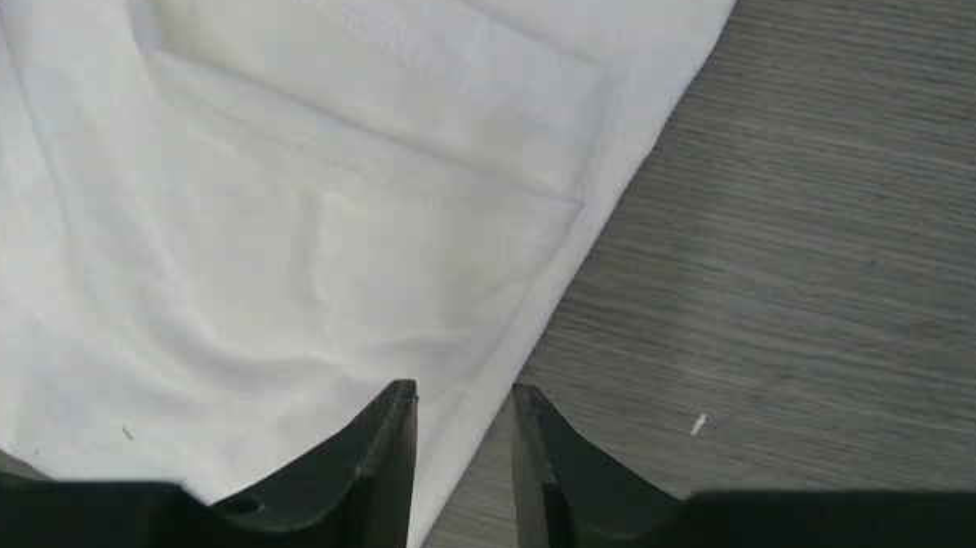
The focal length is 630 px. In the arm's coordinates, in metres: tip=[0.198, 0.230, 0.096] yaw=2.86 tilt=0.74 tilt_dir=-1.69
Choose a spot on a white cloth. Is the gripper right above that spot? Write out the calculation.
White cloth: pixel (275, 176)
Where the gripper would land: (495, 350)
Gap right in the picture ≈ -0.073 m
Gap up in the picture ≈ 0.058 m
Picture right, in the arm's axes = (cos(yaw), sin(yaw)) = (cos(2.86), sin(2.86)) = (-0.961, 0.278)
Picture up, in the arm's axes = (-sin(yaw), cos(yaw)) = (-0.278, -0.961)
Move = gap right × picture right + gap up × picture up = -0.073 × (-0.961, 0.278) + 0.058 × (-0.278, -0.961) = (0.054, -0.076) m
New position = tip + move = (0.198, 0.230) + (0.054, -0.076) = (0.252, 0.154) m
Length of the move = √(0.054² + (-0.076)²) = 0.093 m
Lined up (within 0.02 m)? 0.093 ≥ 0.02, so no
